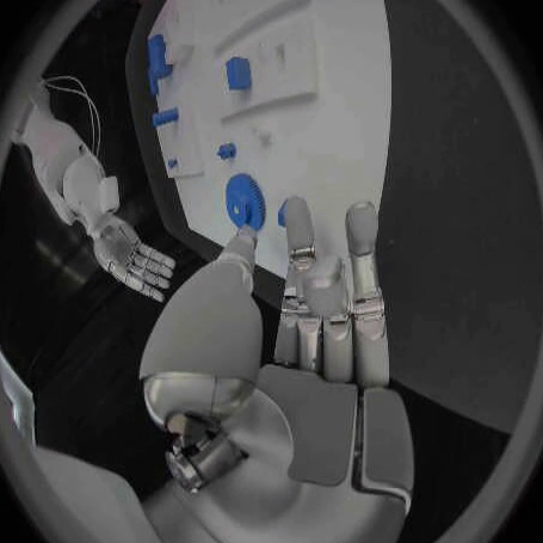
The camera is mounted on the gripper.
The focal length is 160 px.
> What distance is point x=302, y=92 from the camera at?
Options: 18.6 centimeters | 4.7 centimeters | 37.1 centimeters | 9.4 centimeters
9.4 centimeters
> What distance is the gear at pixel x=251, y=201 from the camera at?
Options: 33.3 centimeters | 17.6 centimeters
17.6 centimeters
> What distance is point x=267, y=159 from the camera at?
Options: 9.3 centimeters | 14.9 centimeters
14.9 centimeters
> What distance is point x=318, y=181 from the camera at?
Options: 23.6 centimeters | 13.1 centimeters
13.1 centimeters
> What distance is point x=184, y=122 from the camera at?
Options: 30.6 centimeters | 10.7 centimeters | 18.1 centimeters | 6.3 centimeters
18.1 centimeters
